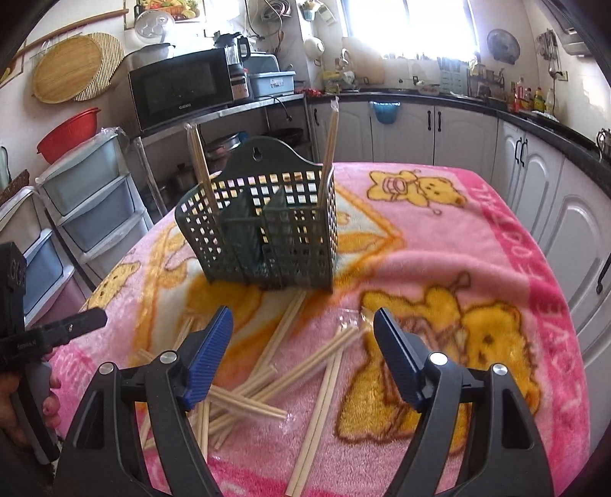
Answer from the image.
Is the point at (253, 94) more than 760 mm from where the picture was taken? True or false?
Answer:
True
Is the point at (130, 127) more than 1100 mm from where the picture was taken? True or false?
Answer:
False
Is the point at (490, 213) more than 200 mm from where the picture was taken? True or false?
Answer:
True
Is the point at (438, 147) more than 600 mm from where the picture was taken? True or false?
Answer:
True
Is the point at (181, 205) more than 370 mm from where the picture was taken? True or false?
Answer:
False
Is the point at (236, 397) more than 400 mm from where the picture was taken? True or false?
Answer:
False
